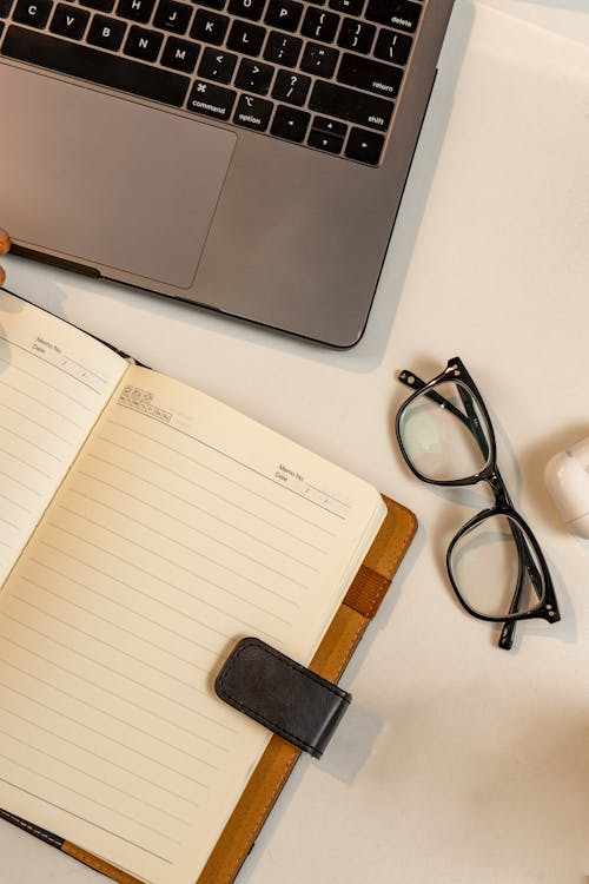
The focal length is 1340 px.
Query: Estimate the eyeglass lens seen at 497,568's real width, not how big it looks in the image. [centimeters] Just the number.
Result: 5.0
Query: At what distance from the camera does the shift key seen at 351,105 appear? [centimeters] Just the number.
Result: 65.8
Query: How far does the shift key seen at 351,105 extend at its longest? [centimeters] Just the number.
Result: 4.1
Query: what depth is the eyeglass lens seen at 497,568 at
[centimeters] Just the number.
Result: 67.5
